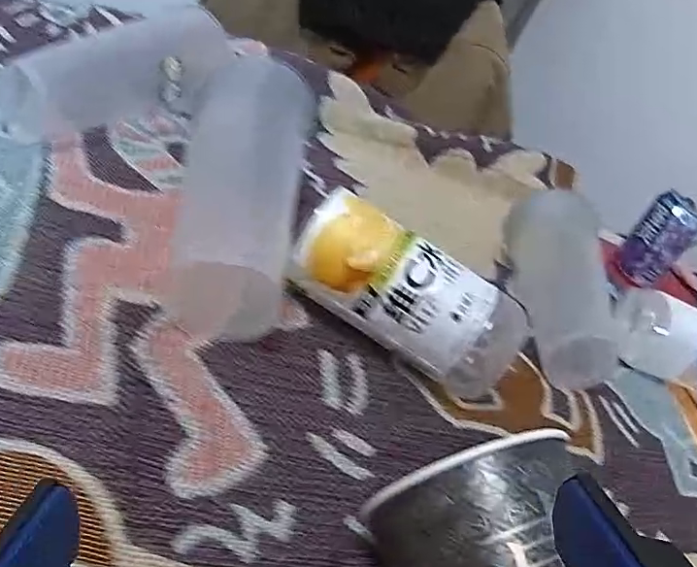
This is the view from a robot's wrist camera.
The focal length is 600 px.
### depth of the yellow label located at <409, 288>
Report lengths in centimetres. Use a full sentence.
The range from the camera to the yellow label located at <409, 288> is 30.5 cm.

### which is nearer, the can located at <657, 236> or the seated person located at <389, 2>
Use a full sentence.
Of the can located at <657, 236> and the seated person located at <389, 2>, nearest the camera position is the can.

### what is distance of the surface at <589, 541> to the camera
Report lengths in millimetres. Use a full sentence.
The distance between the lens and the surface at <589, 541> is 97 mm.

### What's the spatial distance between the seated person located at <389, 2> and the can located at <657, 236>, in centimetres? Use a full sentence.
The distance separating the seated person located at <389, 2> and the can located at <657, 236> is roughly 61.3 cm.

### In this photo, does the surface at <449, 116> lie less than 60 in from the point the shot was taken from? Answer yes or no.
Yes.

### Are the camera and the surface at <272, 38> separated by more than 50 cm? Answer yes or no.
Yes.

